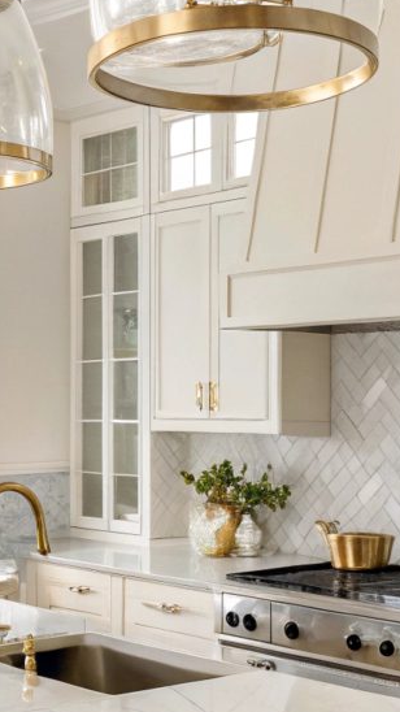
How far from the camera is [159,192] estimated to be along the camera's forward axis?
5455 mm

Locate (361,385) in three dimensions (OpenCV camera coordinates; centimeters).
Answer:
(59, 10, 488)

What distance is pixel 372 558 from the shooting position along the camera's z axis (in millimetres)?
4527

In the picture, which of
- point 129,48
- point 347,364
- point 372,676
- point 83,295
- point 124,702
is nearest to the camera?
point 129,48

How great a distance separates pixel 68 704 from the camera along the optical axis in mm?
2460

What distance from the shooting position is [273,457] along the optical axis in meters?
5.30

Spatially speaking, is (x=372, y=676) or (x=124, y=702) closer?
(x=124, y=702)

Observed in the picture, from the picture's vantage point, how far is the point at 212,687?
261 centimetres

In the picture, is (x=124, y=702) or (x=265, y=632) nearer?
(x=124, y=702)

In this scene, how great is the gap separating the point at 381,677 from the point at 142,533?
5.97ft

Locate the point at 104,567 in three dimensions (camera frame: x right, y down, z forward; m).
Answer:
(-0.36, 0.79, 5.03)

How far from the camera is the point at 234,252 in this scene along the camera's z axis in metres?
5.09

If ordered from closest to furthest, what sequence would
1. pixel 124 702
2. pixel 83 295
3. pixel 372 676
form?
pixel 124 702
pixel 372 676
pixel 83 295

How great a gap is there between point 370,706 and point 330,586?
1.66 metres

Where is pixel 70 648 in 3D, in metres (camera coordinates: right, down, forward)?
(-0.30, 0.69, 3.14)

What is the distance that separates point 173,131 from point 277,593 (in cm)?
205

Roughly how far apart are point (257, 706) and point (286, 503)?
2712mm

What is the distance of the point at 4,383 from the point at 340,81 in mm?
4124

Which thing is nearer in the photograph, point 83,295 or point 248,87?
point 248,87

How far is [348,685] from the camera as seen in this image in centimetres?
404

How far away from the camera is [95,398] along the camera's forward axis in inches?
233

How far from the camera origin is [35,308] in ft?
19.5

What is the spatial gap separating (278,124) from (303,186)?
0.92ft
